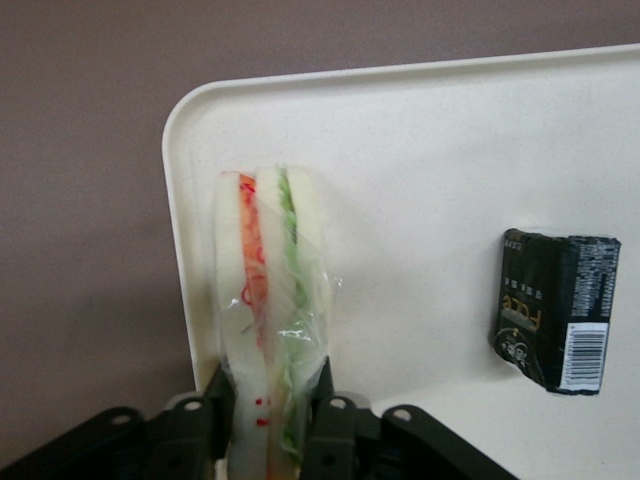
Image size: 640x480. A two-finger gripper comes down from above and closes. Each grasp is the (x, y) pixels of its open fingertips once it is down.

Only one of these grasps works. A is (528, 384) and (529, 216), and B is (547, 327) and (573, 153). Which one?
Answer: A

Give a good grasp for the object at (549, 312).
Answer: [[473, 307], [612, 314]]

